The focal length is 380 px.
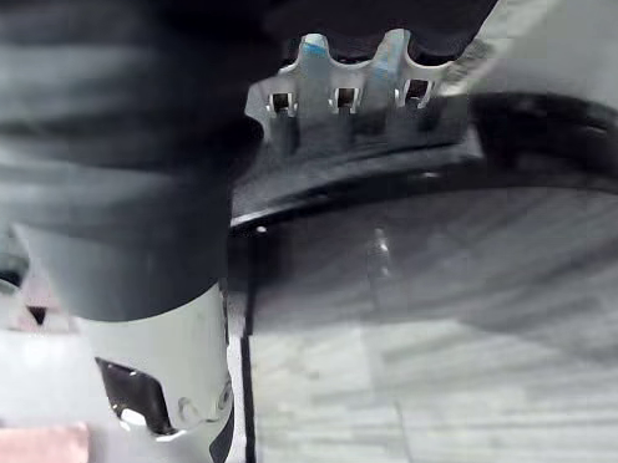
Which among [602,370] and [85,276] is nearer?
[85,276]

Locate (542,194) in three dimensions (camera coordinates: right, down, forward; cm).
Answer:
(10.6, -1.7, 17.4)

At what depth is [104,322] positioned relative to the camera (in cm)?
7.1

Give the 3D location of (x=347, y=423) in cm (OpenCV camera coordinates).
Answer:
(10.7, 54.4, 106.6)

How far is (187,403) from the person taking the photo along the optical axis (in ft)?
0.294

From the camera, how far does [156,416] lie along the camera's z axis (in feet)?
0.292

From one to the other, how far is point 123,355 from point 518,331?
0.730m

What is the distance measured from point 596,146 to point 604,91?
0.028 meters

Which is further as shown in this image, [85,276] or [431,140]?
[431,140]

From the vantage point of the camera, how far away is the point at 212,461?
0.129 meters

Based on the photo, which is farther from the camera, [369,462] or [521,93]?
[369,462]

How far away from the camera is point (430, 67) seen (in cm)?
9.8

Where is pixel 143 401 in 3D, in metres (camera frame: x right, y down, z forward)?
(-0.038, 0.039, 0.085)

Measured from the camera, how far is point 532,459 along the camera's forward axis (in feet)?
2.059

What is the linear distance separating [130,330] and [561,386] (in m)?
0.717

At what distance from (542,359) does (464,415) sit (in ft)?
0.681

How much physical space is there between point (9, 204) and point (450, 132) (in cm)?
16.4

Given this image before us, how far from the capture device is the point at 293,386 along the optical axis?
4.471 ft

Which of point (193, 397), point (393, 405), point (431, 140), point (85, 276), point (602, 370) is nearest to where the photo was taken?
point (85, 276)

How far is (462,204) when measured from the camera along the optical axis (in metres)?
0.178

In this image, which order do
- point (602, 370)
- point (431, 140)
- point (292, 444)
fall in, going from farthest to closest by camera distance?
point (292, 444)
point (602, 370)
point (431, 140)

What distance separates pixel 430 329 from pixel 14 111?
0.873 metres

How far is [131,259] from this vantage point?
0.205ft
